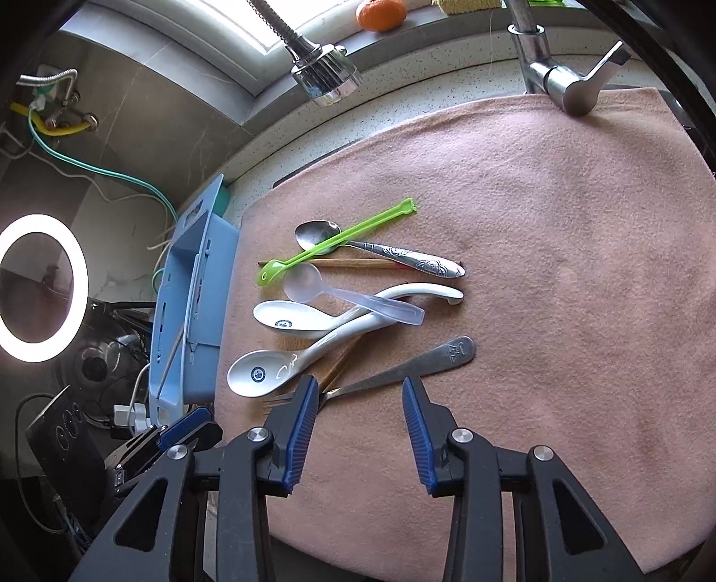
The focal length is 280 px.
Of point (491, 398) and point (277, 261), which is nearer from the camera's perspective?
point (491, 398)

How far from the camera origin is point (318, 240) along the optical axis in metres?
0.245

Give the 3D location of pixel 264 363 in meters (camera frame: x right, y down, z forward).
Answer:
(-0.087, 0.048, 0.239)

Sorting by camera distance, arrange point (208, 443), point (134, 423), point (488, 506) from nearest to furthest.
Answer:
point (488, 506) < point (208, 443) < point (134, 423)

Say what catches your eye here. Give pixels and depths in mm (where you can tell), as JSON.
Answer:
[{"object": "ring light", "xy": [40, 287]}, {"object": "fork", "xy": [403, 370], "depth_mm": 176}]

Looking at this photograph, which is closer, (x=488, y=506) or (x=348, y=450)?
(x=488, y=506)

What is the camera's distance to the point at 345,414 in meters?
0.194

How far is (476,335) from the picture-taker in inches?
6.15

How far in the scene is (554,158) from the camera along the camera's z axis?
0.466 feet

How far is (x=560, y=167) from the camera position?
0.139 m

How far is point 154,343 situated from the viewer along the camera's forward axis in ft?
1.191

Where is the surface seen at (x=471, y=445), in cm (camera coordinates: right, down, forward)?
(3.4, 4.0, 7.1)

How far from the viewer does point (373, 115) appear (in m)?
0.322

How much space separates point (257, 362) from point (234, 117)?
1.426 ft

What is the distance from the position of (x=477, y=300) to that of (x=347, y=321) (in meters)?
0.090

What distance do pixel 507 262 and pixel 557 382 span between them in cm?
7.9

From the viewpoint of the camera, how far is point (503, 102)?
0.558ft

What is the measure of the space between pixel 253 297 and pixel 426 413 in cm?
24.6
